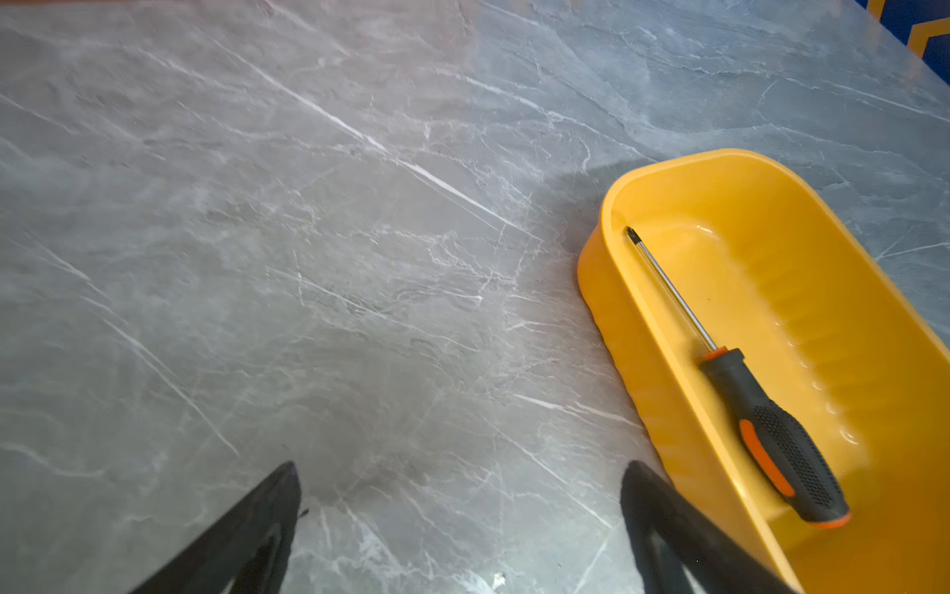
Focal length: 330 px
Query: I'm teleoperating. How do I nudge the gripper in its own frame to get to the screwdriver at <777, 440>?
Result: Right 0.187m; down 0.076m; forward 0.077m.
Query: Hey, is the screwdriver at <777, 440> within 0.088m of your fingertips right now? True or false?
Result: False.
